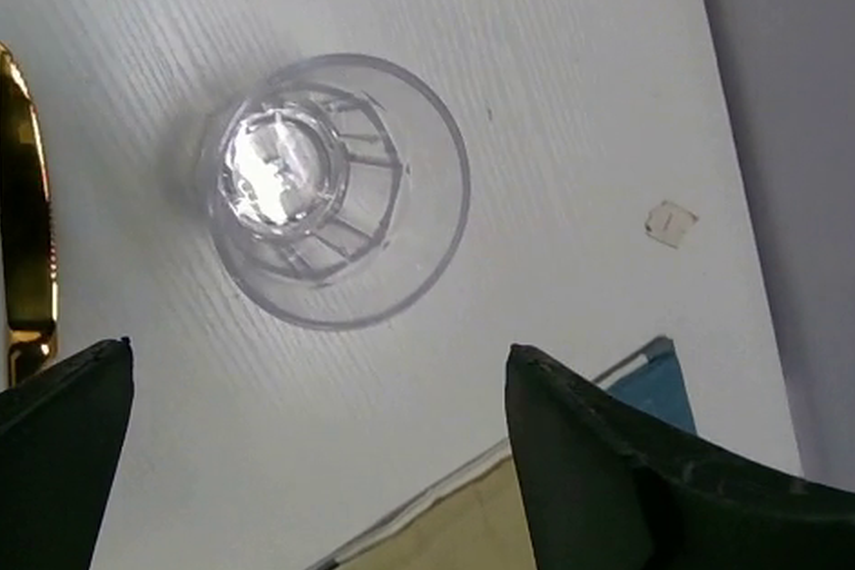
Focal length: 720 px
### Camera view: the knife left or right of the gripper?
left

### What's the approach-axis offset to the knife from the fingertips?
10cm

